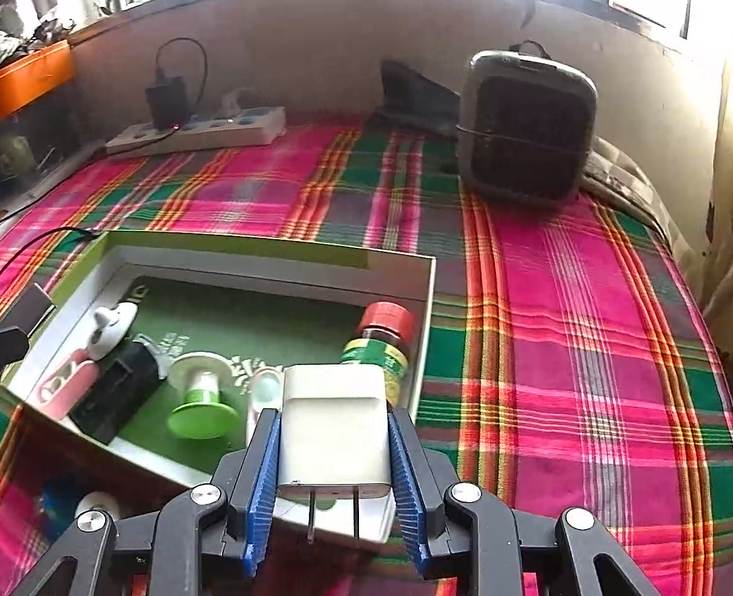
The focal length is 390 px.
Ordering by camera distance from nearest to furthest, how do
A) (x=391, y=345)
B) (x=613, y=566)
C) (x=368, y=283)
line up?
(x=613, y=566) < (x=391, y=345) < (x=368, y=283)

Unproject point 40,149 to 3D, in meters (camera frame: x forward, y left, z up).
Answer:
(0.428, 0.522, 0.260)

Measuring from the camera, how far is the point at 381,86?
45.2 cm

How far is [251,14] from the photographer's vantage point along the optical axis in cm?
39.5

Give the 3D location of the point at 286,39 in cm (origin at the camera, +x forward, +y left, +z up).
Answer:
(41.8, 9.6, 34.4)

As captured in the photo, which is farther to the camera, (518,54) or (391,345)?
(518,54)

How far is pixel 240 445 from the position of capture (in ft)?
0.556

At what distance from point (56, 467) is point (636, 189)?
0.558 metres

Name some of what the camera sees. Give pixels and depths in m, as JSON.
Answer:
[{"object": "red-capped bottle", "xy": [383, 342], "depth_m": 0.176}, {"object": "white cap", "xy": [94, 498], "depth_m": 0.127}, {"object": "green spool", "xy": [202, 404], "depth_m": 0.149}]

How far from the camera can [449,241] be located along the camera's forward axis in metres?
0.284

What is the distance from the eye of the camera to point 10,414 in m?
0.167

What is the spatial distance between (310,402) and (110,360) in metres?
0.153

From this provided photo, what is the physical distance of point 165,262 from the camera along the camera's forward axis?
0.254 meters

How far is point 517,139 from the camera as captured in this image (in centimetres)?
28.3

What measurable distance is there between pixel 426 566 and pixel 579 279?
0.257 m

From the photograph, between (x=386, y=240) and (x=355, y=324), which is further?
(x=386, y=240)

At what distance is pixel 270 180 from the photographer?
34.8 centimetres

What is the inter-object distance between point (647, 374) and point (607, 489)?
0.090 m
